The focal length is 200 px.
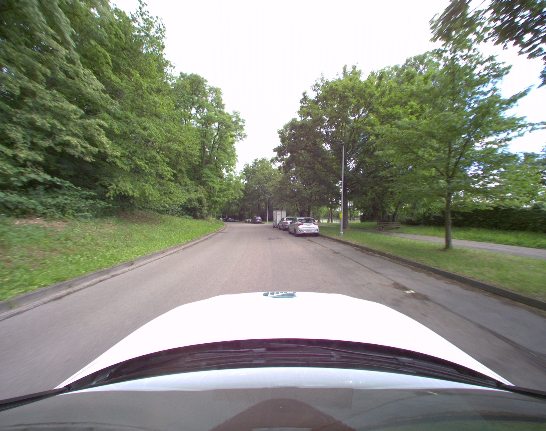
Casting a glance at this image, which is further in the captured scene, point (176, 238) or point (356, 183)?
point (356, 183)

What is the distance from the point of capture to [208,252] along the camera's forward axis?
29.6 ft

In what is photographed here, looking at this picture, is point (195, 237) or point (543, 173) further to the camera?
point (543, 173)

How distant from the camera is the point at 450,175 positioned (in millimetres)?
7591

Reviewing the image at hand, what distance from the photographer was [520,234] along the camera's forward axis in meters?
11.6

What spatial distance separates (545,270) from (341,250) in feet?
17.8

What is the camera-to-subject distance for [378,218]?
84.3ft

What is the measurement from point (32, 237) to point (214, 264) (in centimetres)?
497

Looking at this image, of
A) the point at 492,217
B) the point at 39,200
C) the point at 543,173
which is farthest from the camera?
the point at 543,173

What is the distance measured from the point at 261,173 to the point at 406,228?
3195 cm

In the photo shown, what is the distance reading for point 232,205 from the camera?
6964 centimetres

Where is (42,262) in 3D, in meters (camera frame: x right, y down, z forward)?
(-5.87, 1.18, 5.10)

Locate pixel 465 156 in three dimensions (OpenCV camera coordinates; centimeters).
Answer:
(716, -216, 776)

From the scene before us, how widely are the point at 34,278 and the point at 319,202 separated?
75.5 ft

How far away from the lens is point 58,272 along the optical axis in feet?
15.6

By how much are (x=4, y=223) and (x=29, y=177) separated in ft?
5.33

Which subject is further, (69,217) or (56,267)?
(69,217)

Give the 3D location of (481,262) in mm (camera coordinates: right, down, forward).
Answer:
(5685, 1319, 5682)

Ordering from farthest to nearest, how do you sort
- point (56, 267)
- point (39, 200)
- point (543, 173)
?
point (543, 173) → point (39, 200) → point (56, 267)

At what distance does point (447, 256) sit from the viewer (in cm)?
631

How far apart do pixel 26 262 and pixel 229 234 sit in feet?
41.7

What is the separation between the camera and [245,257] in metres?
7.69

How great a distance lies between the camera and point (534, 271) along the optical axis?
4.73m
